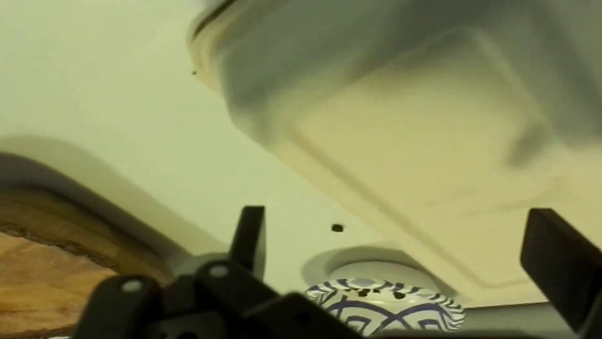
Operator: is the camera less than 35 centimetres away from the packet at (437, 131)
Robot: Yes.
